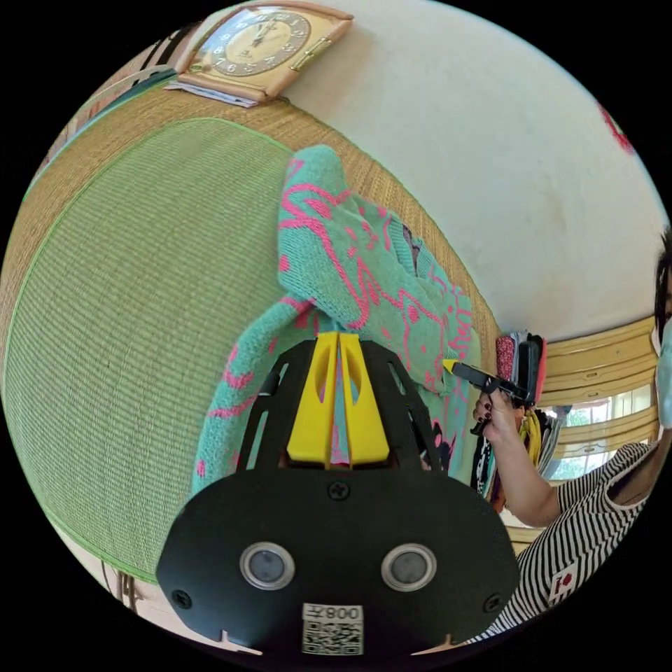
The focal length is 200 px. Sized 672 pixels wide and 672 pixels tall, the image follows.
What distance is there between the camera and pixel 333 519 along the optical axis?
40mm

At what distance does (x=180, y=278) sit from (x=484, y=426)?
47.8 centimetres

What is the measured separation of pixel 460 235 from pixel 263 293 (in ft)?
2.188

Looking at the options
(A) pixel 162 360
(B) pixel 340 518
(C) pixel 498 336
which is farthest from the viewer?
(C) pixel 498 336

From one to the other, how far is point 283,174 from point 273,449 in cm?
32.8

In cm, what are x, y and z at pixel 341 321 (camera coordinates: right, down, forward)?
(0.3, -2.0, 18.1)

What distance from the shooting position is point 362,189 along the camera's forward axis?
1.059ft

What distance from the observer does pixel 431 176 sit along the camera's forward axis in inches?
14.93

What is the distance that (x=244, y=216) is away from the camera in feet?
0.602

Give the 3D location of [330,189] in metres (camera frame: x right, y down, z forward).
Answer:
(-0.010, -0.178, 0.187)

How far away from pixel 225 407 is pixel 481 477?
2.596 ft

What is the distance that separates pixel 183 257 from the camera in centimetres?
14.4

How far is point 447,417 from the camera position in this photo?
0.358 meters

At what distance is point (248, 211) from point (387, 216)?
24.1 cm

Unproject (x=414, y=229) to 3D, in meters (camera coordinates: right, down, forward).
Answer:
(0.189, -0.282, 0.419)

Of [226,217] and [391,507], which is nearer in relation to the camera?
[391,507]

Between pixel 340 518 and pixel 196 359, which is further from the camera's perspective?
pixel 196 359

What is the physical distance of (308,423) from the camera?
0.237ft

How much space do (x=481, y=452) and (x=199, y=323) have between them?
81.6 centimetres

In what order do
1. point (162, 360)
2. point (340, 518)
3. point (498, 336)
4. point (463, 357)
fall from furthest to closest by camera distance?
point (498, 336)
point (463, 357)
point (162, 360)
point (340, 518)

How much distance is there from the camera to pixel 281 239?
0.173 metres

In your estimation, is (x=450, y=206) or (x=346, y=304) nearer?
(x=346, y=304)

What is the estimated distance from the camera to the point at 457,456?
386 mm
